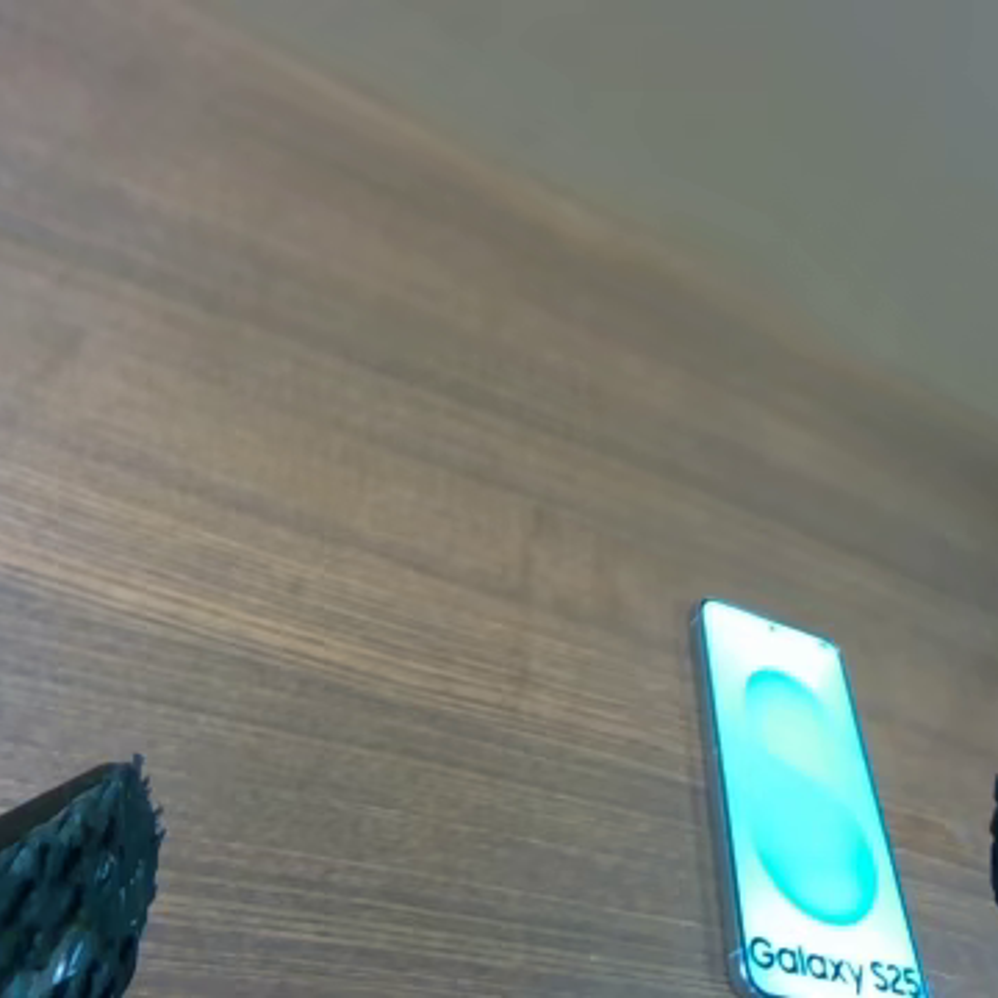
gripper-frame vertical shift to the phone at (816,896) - down by 16 cm
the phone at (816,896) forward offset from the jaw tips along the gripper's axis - 13 cm
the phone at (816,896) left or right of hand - right
